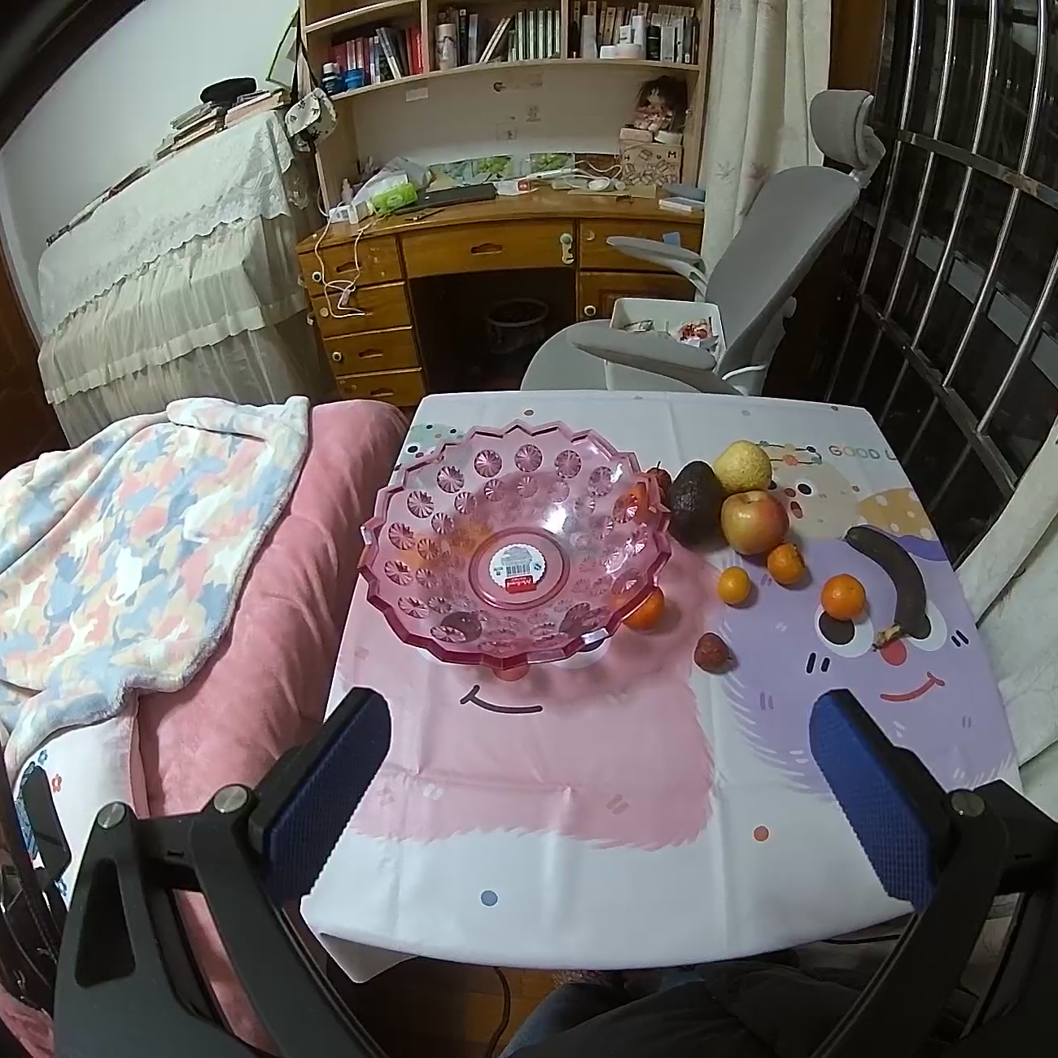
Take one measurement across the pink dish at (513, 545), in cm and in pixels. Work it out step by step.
Physical span ≈ 27.4 cm
Opposite edges: (362, 575), (668, 512)
Span in the image = √((668 - 362)² + (575 - 512)²) = 312 px
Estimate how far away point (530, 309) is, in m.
1.720
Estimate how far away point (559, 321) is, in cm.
172.0
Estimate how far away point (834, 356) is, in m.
1.020
